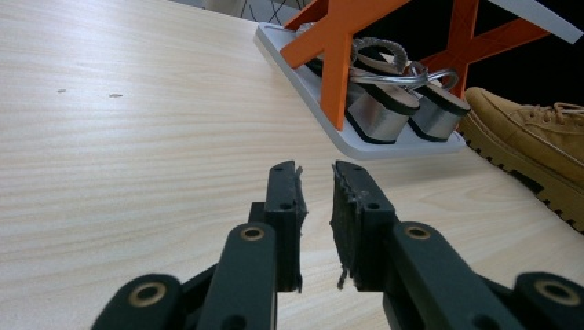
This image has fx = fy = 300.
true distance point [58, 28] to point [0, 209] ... 187 millimeters
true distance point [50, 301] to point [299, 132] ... 219 millimeters
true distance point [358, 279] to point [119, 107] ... 216 millimeters
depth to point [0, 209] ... 146 millimeters
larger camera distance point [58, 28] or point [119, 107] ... Point [58, 28]
